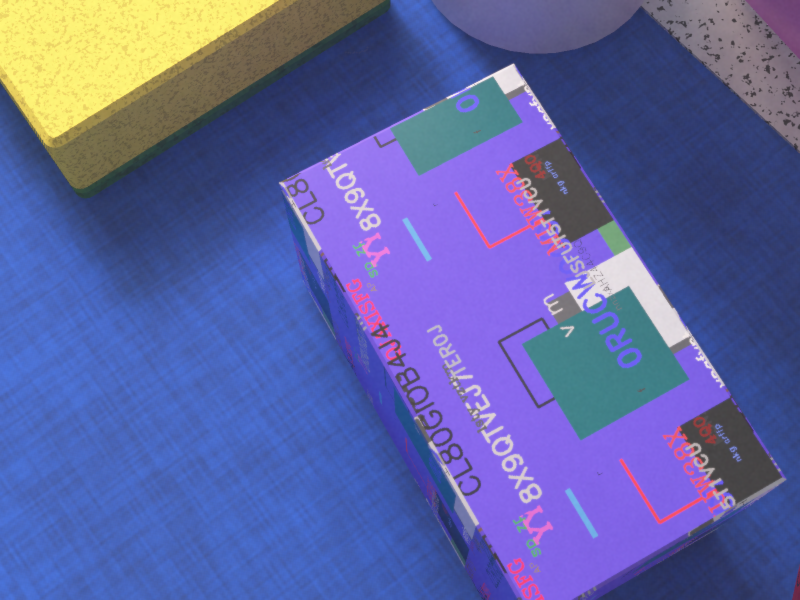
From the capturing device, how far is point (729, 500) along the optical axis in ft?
0.93

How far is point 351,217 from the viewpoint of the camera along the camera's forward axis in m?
0.30

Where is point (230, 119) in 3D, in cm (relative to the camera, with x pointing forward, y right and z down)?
(39.3, -5.0, -5.4)

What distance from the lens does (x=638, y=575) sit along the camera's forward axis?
349 millimetres

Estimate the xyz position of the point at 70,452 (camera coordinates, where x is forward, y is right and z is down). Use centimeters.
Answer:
(36.1, -9.0, 4.2)

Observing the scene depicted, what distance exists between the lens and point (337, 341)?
0.37 metres

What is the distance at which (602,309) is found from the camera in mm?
297

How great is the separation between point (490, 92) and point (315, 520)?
124mm

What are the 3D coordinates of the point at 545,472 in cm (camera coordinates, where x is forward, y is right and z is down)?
(28.5, 3.1, 3.7)

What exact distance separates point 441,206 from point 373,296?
27 millimetres

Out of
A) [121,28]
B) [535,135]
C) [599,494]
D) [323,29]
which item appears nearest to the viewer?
[599,494]

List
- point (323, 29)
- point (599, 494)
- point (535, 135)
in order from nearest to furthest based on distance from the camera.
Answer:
point (599, 494) → point (535, 135) → point (323, 29)

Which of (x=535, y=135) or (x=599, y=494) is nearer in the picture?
(x=599, y=494)

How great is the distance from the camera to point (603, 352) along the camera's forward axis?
294 millimetres

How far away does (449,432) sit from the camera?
0.29m

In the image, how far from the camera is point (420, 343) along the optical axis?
0.29m

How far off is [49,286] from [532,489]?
0.16 meters

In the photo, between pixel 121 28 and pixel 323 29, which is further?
pixel 323 29

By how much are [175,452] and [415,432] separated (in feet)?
0.29

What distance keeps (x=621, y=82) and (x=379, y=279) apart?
0.438 feet

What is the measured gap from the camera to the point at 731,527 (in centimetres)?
35.3

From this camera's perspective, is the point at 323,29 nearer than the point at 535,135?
No

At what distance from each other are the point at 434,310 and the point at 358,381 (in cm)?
7.5
